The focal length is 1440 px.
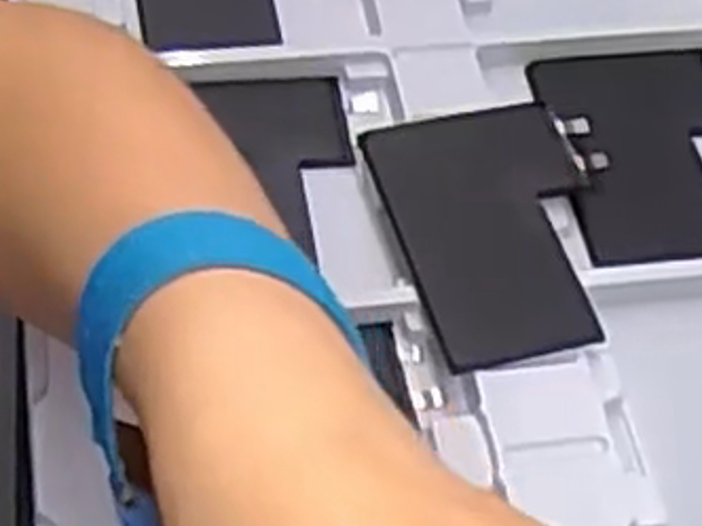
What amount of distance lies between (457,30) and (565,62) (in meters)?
0.039

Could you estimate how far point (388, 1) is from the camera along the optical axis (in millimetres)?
496

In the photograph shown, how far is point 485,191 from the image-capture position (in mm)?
449

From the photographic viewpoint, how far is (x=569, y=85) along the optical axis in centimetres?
50.2

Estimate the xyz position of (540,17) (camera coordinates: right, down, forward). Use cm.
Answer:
(6.6, -8.6, 50.3)

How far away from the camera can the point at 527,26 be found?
49.6cm

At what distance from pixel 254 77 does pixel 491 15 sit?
0.295ft

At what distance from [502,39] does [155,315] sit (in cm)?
27.3

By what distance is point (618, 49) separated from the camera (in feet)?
1.644

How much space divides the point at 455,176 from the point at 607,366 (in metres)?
0.075

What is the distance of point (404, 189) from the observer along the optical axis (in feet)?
1.480

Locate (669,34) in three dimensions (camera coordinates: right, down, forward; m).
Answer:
(0.109, -0.079, 0.498)

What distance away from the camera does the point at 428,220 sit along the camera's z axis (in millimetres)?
446

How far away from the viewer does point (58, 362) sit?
0.389 metres

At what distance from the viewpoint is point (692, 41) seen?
1.645 feet

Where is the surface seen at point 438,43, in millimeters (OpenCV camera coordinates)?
(30, -75, 488)
